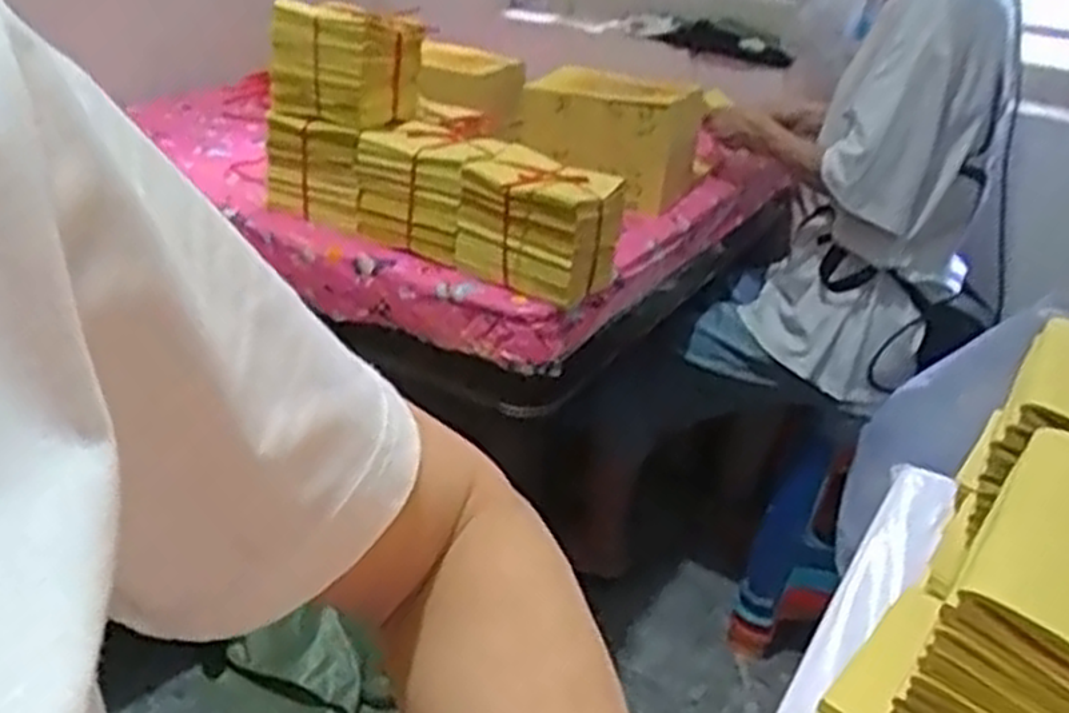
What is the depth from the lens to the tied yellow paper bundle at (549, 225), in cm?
122.7
